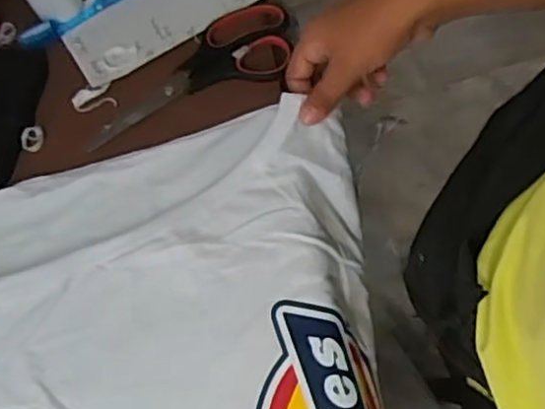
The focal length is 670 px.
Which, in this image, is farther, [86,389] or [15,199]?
[15,199]

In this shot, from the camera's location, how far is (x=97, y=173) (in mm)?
502

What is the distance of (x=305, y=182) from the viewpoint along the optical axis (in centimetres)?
49.4

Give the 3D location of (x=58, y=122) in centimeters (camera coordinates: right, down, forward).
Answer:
(-16.3, -6.2, 53.2)

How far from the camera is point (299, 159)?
492 millimetres

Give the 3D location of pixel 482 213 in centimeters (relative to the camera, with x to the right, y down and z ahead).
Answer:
(12.3, 0.5, 37.9)

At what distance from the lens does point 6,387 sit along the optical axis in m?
0.457

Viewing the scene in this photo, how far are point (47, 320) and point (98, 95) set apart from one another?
0.177m

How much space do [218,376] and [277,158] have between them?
0.160 metres

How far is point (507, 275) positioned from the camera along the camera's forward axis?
0.336m

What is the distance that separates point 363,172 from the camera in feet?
4.455

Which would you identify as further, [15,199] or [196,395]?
[15,199]

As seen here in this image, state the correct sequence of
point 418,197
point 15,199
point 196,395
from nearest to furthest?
point 196,395, point 15,199, point 418,197

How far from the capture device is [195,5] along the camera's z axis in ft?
1.818

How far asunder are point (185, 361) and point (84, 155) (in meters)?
0.177

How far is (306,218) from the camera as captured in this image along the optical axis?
48.0 cm

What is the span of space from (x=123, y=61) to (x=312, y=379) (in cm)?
28.8

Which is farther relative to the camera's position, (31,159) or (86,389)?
(31,159)

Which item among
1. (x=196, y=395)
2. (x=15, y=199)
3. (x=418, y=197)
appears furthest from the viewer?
(x=418, y=197)

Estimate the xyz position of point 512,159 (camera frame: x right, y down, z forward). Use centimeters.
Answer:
(14.4, -2.7, 38.9)

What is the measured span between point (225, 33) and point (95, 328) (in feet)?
0.806

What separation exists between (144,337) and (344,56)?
0.232 meters

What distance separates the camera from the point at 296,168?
1.616 feet
